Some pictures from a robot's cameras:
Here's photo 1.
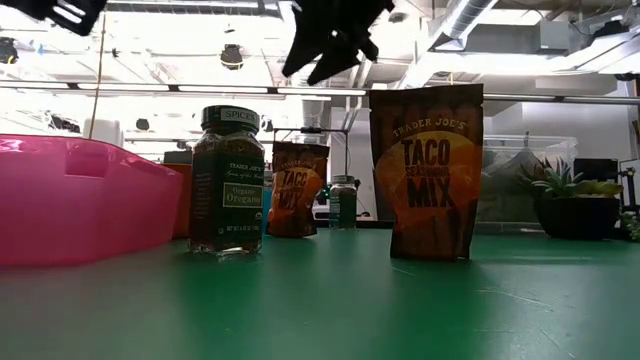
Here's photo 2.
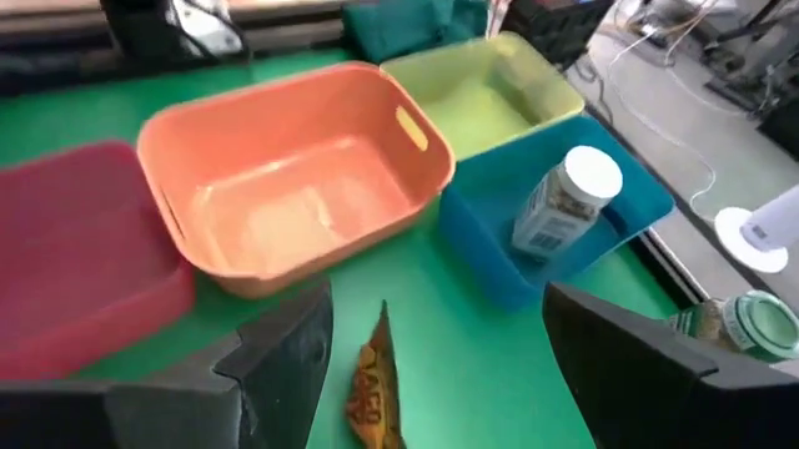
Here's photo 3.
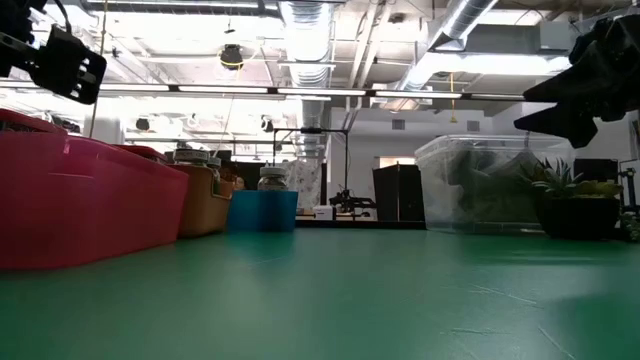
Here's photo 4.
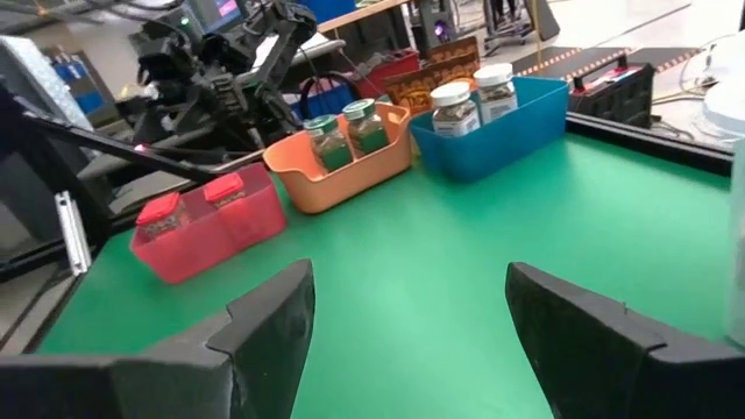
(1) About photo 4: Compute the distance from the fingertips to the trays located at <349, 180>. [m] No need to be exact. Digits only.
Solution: 0.40
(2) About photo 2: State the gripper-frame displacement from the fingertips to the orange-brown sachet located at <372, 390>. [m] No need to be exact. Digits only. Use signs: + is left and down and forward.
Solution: (+0.03, +0.10, +0.08)
